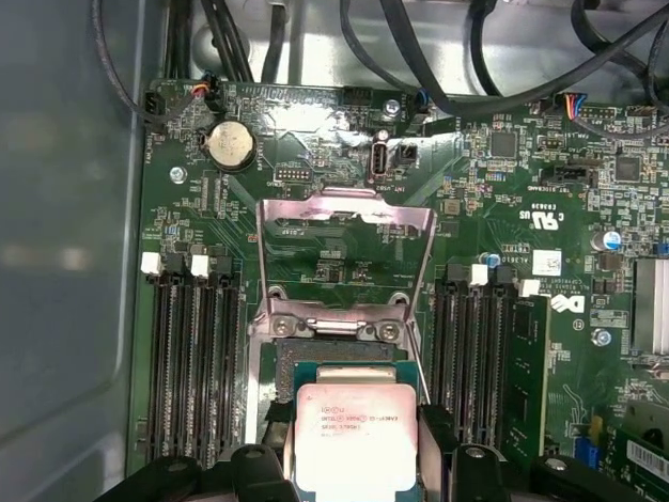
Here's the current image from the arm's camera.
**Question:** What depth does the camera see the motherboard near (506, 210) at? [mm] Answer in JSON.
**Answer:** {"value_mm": 194}

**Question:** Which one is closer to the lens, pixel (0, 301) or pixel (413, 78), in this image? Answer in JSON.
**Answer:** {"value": "pixel (0, 301)"}

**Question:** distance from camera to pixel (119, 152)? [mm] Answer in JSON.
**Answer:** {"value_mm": 177}

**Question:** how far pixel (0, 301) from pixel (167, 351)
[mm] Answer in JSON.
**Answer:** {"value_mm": 81}

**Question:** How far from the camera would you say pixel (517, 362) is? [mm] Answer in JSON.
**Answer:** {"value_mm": 178}

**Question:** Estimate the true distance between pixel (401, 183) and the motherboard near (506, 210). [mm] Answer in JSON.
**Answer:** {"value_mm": 50}

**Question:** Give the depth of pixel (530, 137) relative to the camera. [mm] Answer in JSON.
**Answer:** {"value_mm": 196}

